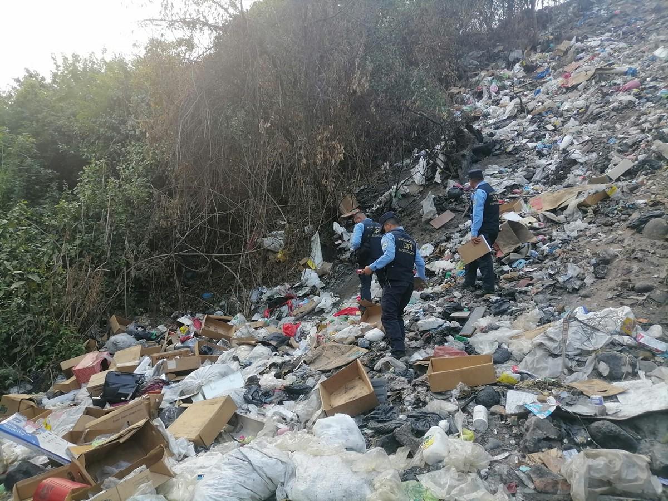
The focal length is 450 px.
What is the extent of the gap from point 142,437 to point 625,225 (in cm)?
547

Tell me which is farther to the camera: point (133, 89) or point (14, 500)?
point (133, 89)

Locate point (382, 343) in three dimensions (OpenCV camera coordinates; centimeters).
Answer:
(51, 99, 472)

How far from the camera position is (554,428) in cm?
275

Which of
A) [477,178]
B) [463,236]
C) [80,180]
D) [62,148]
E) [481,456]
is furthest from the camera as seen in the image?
[62,148]

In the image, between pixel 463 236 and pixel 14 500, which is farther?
pixel 463 236

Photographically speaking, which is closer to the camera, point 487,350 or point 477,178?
point 487,350

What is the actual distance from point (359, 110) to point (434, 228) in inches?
106

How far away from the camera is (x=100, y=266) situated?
741cm

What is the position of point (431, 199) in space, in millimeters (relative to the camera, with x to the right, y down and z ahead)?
(1743, -909, 7969)

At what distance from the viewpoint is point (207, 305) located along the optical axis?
8062 millimetres

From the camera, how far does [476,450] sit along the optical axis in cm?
261

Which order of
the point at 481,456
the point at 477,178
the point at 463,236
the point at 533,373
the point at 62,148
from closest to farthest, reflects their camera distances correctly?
1. the point at 481,456
2. the point at 533,373
3. the point at 477,178
4. the point at 463,236
5. the point at 62,148

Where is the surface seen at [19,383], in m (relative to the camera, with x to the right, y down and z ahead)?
(-4.14, 1.75, 5.88)

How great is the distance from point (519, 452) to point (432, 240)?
197 inches

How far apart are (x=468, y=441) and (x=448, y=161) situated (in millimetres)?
6847

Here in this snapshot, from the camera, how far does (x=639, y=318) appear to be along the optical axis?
3797 millimetres

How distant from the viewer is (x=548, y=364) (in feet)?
11.5

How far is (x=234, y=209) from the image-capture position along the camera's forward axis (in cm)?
801

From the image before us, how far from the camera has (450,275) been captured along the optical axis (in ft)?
20.3

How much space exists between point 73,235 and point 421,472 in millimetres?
7111

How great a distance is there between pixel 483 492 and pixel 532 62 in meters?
12.3

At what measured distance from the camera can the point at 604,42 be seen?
10.9m
